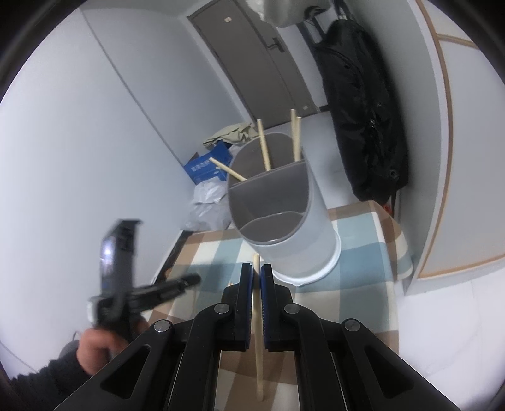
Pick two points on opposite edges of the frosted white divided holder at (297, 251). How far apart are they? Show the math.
Physical size ≈ 19.8 cm
Opposite edges: (249, 141), (308, 283)
Size in pixels = sqrt((308 - 249)^2 + (283 - 141)^2) = 154 px
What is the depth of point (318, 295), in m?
0.229
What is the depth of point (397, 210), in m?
0.516
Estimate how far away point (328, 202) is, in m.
0.880
